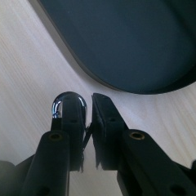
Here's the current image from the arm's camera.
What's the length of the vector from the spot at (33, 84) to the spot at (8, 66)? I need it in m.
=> 0.031 meters
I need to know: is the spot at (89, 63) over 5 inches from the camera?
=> yes
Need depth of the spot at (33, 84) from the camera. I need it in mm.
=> 174 millimeters
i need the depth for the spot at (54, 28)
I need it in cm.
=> 17.6 centimeters
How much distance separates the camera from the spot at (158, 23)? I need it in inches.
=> 7.5 inches
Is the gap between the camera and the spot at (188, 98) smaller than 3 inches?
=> no
